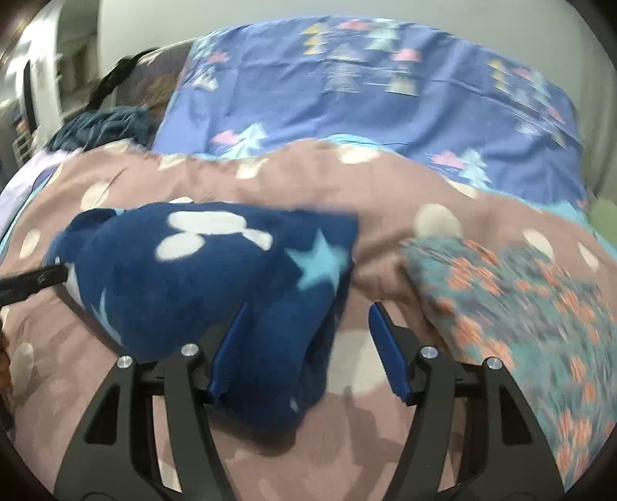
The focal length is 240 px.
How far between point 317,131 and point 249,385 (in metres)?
0.583

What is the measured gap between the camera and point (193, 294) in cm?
10.5

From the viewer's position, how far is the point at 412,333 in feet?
0.278

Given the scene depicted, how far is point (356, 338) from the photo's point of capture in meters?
0.183

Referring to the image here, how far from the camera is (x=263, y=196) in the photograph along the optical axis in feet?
1.097

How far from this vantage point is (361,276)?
0.247 metres

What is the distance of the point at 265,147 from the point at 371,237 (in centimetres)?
41.7

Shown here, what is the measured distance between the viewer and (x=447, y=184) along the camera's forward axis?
0.296m

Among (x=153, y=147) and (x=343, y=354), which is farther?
(x=153, y=147)

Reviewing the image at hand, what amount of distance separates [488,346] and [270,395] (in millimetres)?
118

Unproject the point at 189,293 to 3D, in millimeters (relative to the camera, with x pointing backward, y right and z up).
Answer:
(-104, -58, -24)

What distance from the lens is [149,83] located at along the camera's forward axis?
1.989 feet

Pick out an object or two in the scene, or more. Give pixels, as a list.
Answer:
- folded floral garment (521, 308)

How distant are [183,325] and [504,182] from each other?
2.355 feet

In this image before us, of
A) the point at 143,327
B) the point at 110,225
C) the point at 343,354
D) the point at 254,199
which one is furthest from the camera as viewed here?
the point at 254,199

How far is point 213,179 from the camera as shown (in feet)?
1.283

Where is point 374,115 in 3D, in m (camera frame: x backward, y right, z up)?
(-0.528, 0.170, 0.331)

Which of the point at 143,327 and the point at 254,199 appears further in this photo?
the point at 254,199
